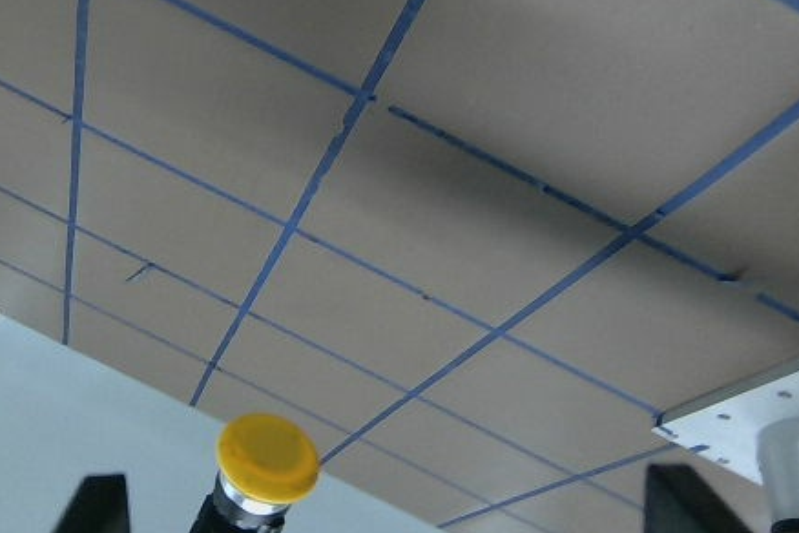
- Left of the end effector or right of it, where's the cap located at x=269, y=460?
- left
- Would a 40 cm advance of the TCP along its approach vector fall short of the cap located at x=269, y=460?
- no
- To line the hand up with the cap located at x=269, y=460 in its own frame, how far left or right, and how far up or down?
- left by 3.6 cm, then down by 9.0 cm
